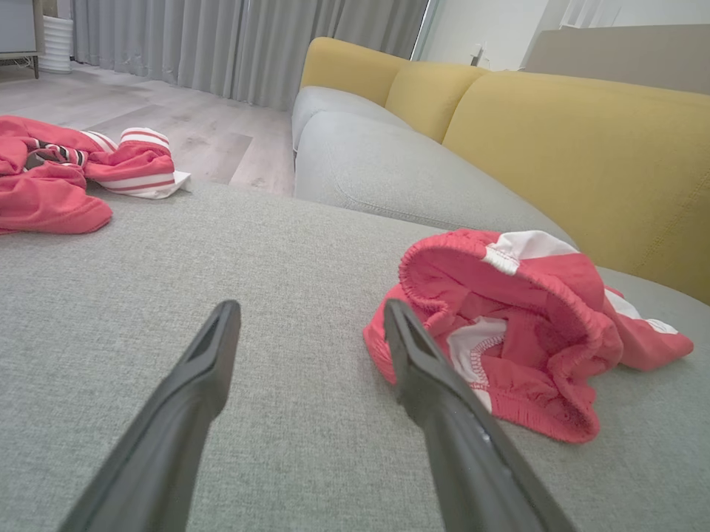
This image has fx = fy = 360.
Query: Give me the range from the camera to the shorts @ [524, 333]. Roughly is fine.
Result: Approximately 24 centimeters.
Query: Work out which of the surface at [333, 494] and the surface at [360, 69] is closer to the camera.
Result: The surface at [333, 494].
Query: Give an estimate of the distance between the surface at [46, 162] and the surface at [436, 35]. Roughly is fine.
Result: Approximately 329 centimeters.
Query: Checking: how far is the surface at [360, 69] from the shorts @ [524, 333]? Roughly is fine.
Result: Approximately 282 centimeters.
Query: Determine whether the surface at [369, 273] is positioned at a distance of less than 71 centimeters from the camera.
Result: Yep.
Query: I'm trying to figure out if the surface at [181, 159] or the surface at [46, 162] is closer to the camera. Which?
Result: The surface at [46, 162].
